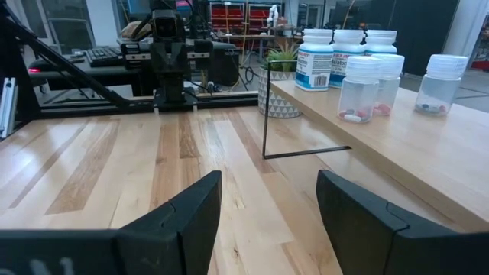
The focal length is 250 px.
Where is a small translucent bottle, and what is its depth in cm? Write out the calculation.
Location: (361, 81)
Edges: (354, 121), (365, 57)
Apparent span = sqrt((365 - 354)^2 + (121 - 57)^2) = 65 px
Actual span ≈ 6.2 cm
Distance = focal length * actual span / apparent span = 250 * 6.2 / 65 = 23.8 cm
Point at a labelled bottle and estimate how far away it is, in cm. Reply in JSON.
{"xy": [347, 46], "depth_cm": 36.1}
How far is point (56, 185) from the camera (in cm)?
38.7
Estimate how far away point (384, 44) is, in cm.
37.4
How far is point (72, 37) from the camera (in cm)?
351.3
